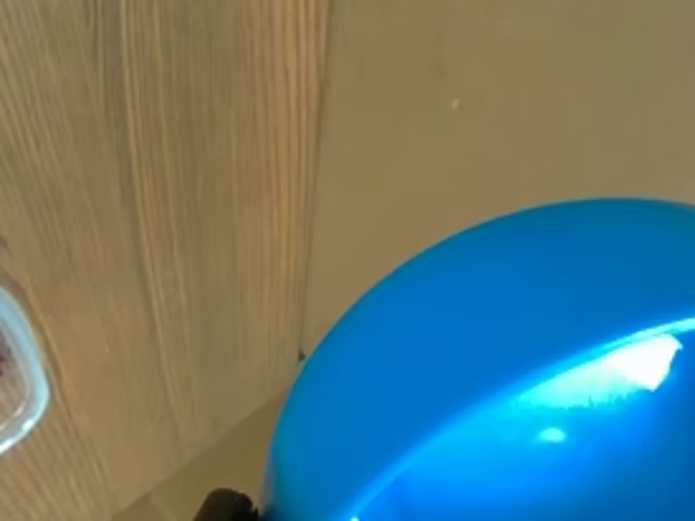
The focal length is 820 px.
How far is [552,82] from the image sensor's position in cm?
45.2

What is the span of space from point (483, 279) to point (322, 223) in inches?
24.99

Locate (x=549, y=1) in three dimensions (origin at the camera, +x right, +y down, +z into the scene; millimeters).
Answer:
(102, -132, 424)

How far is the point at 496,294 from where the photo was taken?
0.09 meters

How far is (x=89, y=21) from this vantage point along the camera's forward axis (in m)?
0.41

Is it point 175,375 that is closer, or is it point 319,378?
point 319,378

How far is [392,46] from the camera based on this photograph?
529 mm

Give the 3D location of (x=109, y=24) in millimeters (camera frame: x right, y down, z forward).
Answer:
(-126, -125, 422)

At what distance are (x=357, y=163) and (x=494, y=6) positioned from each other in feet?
0.68

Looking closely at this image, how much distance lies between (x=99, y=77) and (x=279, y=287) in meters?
0.37

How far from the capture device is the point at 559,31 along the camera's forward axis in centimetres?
43.0

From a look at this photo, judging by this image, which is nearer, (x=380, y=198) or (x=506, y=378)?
(x=506, y=378)

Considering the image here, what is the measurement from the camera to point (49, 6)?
0.39 metres

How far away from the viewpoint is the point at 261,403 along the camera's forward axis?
0.95 metres

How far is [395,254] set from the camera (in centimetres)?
66.7

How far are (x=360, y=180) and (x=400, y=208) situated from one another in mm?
43

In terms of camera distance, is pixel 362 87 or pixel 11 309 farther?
pixel 362 87

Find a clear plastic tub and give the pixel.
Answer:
(34, 395)
